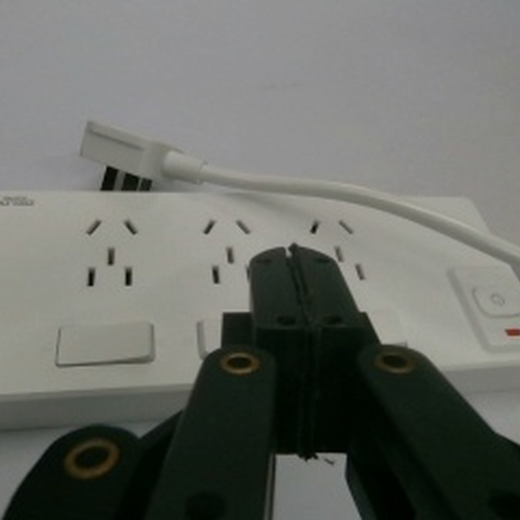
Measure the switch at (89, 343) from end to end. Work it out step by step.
True size: about 2.9 cm
Endpoints: (56, 345), (151, 341)
Size in pixels = sqrt((151 - 56)^2 + (345 - 341)^2) = 95 px
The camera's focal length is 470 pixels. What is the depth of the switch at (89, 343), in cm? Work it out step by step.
Distance = focal length * true size / size in pixels = 470 * 2.9 / 95 = 14.3 cm
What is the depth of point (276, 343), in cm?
8.0
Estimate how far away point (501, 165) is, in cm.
28.3
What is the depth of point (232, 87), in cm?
29.4
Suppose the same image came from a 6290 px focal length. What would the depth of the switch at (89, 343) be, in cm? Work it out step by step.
Distance = focal length * true size / size in pixels = 6290 * 2.9 / 95 = 192.0 cm
